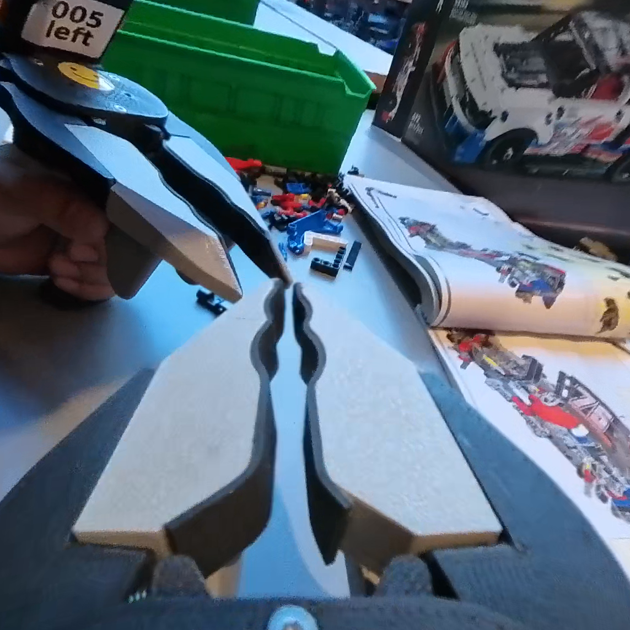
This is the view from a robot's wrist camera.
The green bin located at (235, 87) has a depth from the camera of 0.45 m.
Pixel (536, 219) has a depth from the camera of 0.55 m.
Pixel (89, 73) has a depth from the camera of 0.22 m.
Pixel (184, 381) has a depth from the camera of 0.09 m.
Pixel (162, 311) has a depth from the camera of 0.28 m.
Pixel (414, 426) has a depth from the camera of 0.08 m.
